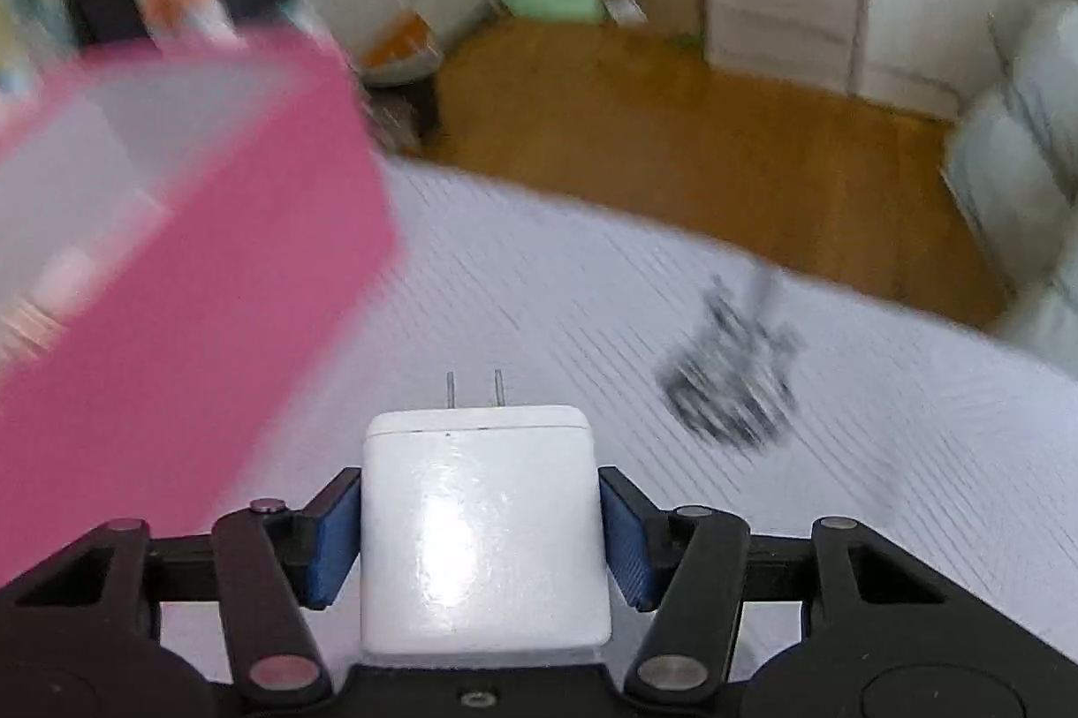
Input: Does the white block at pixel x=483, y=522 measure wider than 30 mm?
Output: Yep.
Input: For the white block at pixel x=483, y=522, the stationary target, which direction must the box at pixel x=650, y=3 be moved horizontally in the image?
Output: Left.
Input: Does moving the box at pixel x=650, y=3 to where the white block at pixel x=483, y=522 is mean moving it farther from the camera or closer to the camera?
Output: Closer.
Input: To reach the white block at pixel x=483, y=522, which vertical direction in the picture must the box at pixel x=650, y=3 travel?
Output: Down.
